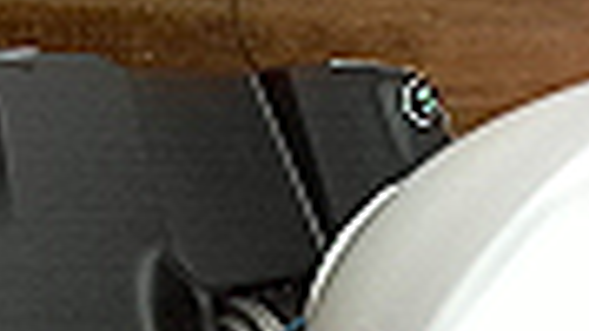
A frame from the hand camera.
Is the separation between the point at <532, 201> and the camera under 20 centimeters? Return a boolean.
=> true
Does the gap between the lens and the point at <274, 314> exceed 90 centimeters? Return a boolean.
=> false
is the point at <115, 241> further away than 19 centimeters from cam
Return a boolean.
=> true
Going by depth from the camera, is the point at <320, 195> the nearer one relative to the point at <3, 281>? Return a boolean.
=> false
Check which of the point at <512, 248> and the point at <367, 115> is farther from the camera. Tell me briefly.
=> The point at <367, 115>, by depth.
